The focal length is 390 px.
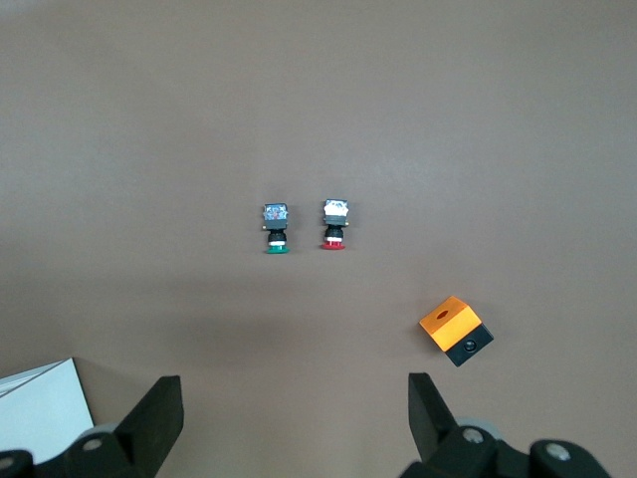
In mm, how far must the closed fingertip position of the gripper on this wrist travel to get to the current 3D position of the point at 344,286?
478

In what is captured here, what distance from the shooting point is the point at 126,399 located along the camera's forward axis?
660 mm

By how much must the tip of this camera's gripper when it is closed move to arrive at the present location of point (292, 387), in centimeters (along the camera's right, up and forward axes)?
(-3.8, -19.1, 49.0)

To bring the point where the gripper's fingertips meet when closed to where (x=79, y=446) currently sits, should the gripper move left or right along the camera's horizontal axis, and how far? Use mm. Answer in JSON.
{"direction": "left", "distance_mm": 53}

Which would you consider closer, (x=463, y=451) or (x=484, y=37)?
(x=463, y=451)

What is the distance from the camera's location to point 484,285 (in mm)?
635

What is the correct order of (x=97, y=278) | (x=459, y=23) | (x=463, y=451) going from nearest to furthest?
(x=463, y=451) < (x=459, y=23) < (x=97, y=278)

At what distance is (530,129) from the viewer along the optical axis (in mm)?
615

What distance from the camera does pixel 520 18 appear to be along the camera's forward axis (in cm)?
60.2

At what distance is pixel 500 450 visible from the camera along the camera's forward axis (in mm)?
102

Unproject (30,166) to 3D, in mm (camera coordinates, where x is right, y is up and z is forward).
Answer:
(-481, 122, 632)

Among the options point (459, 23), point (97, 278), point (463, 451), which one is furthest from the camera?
point (97, 278)

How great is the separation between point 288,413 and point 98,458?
0.610m

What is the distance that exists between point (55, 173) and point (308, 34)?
473 millimetres

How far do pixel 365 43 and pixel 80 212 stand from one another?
543 mm

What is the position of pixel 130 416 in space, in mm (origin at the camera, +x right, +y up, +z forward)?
(-59, -55, 118)

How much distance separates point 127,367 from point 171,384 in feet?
1.944

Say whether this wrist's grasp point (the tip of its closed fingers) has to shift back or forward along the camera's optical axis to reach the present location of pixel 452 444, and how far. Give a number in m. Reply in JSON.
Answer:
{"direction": "back", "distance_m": 0.062}

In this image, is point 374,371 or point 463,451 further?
point 374,371

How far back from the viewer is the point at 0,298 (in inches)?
25.55

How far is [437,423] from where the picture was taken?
0.114 metres

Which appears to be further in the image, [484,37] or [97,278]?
[97,278]

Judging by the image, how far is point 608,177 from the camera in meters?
0.619

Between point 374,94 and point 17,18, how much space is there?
584 millimetres

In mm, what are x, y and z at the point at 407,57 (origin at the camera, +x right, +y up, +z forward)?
(138, 292, 609)

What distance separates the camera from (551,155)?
2.027ft

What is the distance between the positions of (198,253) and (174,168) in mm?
144
